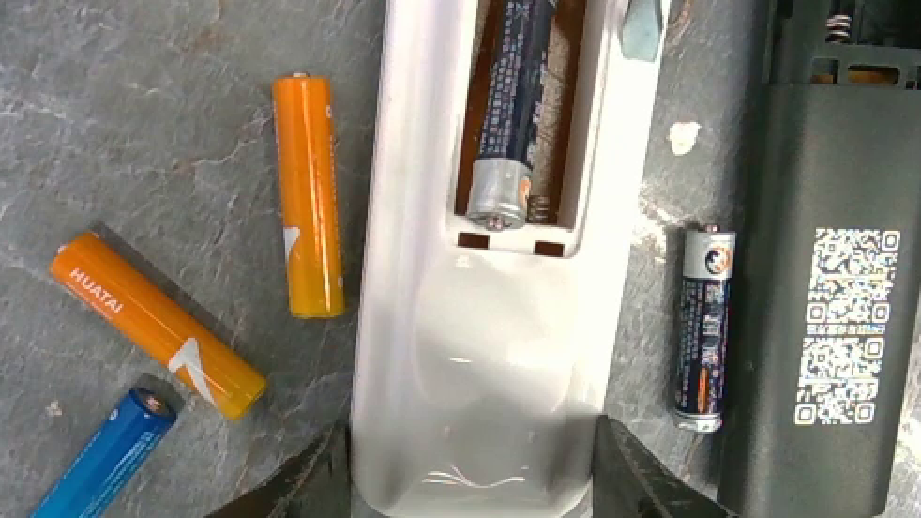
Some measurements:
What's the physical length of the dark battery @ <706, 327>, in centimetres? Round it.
About 4 cm
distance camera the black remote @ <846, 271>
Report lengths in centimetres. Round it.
About 15 cm
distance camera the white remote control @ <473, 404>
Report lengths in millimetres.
About 139 mm
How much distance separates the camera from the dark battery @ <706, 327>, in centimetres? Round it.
About 15 cm
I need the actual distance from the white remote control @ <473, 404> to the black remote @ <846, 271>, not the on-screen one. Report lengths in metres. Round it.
About 0.08 m
